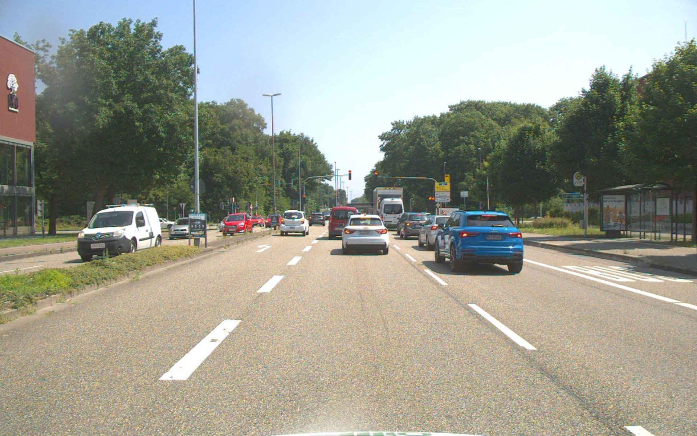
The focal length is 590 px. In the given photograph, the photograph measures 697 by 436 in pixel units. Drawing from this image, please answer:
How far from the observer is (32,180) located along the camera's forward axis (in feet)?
155

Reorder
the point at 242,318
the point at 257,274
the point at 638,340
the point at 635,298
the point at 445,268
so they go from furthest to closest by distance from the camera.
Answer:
1. the point at 445,268
2. the point at 257,274
3. the point at 635,298
4. the point at 242,318
5. the point at 638,340

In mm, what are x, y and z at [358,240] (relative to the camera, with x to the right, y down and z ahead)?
(167, 897, 21010)

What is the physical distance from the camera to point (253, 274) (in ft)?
47.6

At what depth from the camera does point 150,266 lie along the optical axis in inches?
592

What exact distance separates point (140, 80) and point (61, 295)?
115 feet

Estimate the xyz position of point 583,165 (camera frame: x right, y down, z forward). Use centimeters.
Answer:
(1247, -252, 3193)

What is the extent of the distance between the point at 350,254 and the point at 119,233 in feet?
26.8

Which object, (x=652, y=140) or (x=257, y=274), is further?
(x=652, y=140)

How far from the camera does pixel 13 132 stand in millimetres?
44533

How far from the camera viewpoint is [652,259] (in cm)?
1815

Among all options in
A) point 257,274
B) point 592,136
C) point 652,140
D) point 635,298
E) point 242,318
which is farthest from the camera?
point 592,136

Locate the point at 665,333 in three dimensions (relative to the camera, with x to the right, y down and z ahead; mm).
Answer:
(4128, 1497, 7757)

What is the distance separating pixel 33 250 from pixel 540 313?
26.1m

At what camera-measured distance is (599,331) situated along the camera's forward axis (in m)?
7.86

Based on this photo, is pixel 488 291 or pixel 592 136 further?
pixel 592 136

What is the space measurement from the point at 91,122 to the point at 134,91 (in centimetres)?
425

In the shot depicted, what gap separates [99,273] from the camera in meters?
12.0

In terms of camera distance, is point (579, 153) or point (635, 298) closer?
point (635, 298)

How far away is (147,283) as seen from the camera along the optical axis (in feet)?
40.9

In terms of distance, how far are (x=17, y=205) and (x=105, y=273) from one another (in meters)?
38.6

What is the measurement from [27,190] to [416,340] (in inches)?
1859

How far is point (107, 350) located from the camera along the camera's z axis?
21.4 feet
